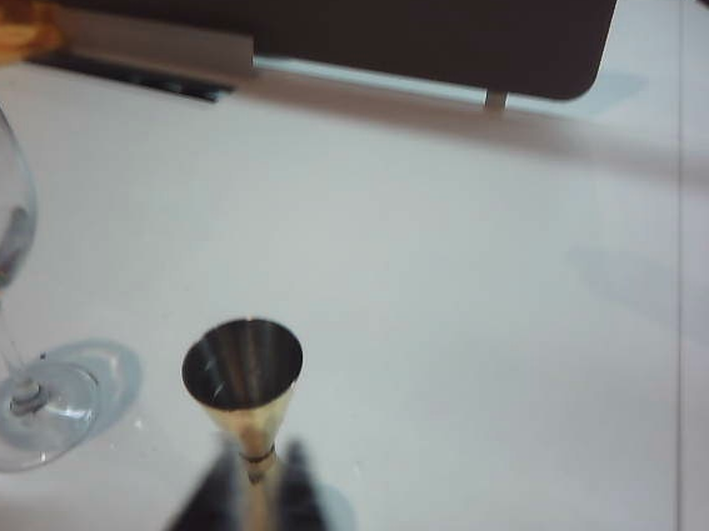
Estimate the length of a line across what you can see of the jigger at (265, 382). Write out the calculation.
Actual size ≈ 3.6 cm
Edge pixels: (214, 419), (301, 358)
Apparent size = √((301 − 214)² + (419 − 358)²) = 106 px
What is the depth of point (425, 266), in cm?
44.5
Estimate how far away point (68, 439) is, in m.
0.320
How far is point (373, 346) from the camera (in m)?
0.377
